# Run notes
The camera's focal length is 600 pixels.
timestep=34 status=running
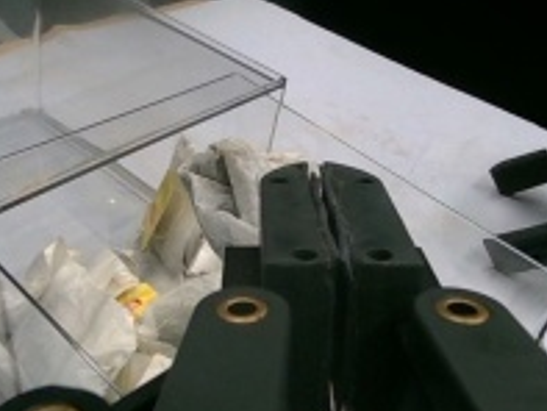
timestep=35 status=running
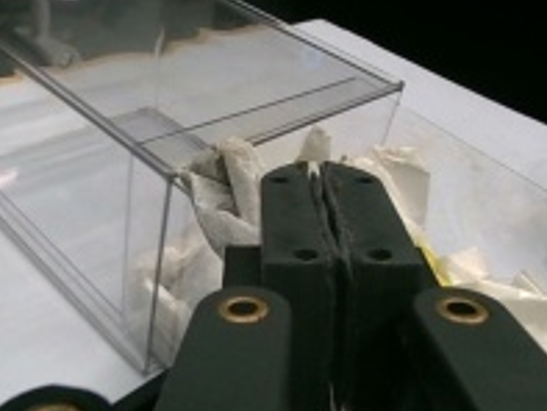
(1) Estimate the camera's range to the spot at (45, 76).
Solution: Around 23.5 centimetres
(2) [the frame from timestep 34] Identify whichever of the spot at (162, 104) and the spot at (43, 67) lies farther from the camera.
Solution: The spot at (43, 67)
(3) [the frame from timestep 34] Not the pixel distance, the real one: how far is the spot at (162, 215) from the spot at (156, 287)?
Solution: Around 3.0 centimetres
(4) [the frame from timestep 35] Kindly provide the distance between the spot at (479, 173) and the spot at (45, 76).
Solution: Around 19.8 centimetres
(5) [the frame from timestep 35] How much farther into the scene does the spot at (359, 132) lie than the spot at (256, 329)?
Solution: Around 22.7 centimetres
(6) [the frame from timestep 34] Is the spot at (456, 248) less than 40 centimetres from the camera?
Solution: Yes
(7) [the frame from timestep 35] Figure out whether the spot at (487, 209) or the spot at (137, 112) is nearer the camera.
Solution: The spot at (487, 209)
